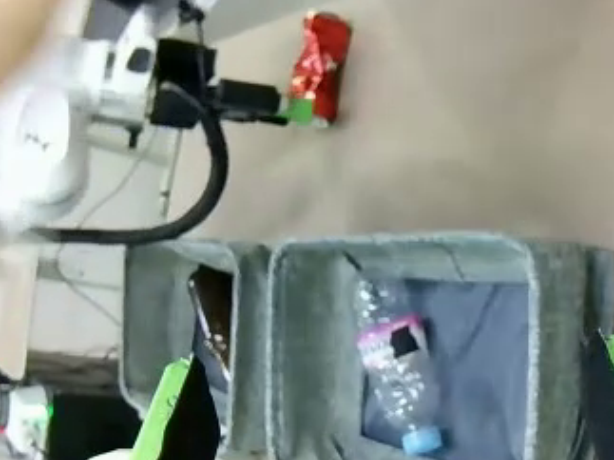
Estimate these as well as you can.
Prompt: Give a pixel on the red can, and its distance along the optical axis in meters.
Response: <322, 61>, 0.764 m

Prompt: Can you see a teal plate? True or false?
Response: false

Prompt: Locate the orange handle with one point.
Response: not in the image

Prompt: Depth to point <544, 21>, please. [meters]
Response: 0.563

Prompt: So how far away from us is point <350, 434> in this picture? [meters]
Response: 0.645

